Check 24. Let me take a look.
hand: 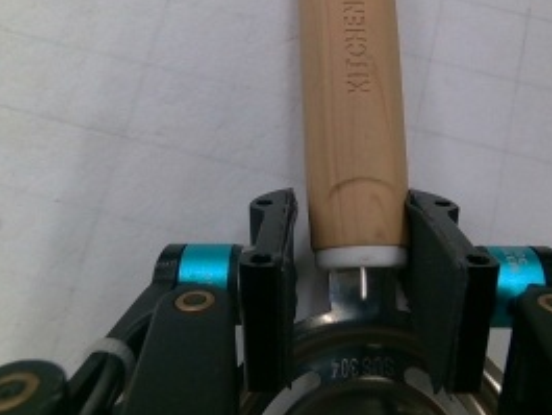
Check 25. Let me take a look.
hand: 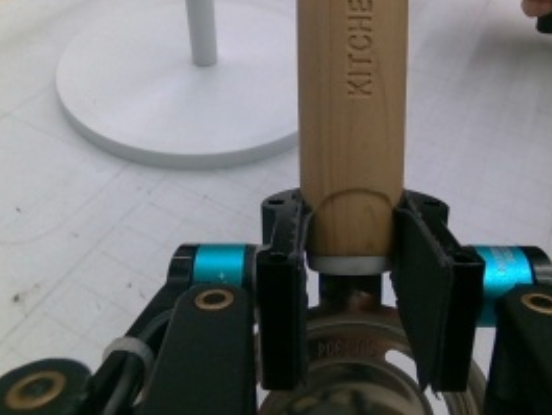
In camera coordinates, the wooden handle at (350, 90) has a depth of 4 inches.
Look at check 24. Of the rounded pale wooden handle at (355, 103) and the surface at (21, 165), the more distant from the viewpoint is the surface at (21, 165).
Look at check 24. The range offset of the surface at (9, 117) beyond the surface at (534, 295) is 2 inches.
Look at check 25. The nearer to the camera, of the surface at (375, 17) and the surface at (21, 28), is the surface at (375, 17).
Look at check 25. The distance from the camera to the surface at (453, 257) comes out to 3 inches.
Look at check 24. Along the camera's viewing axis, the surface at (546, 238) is 4 inches out.
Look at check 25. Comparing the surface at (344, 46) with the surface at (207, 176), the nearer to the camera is the surface at (344, 46).
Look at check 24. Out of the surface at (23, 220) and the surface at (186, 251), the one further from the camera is the surface at (23, 220).
